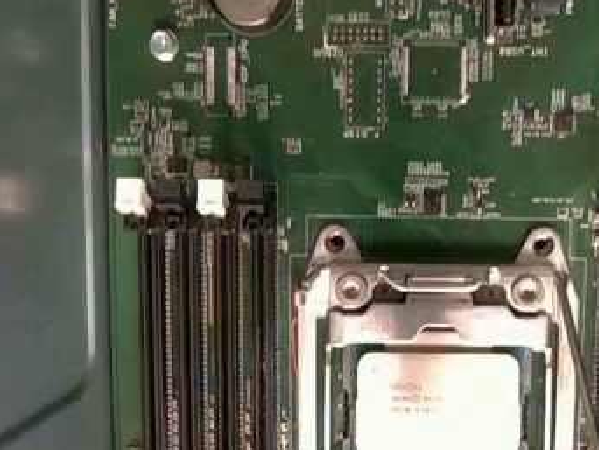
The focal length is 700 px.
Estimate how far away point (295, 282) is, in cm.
18.9
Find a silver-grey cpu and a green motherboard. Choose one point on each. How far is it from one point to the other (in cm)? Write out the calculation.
Silver-grey cpu: pixel (436, 421), depth: about 18.4 cm
Green motherboard: pixel (407, 79), depth: about 18.4 cm
Difference across the image: about 9.1 cm
Depth difference = 18.4 - 18.4 = 0.0 cm
Straight-line distance = sqrt(difference across the image^2 + depth difference^2) = sqrt(9.1^2 + 0.0^2) = 9.1 cm
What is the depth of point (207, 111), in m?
0.186
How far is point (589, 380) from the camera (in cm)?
18.8
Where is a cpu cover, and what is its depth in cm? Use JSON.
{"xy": [433, 312], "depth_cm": 18.2}
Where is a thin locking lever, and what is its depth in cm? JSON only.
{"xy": [585, 414], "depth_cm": 18.9}
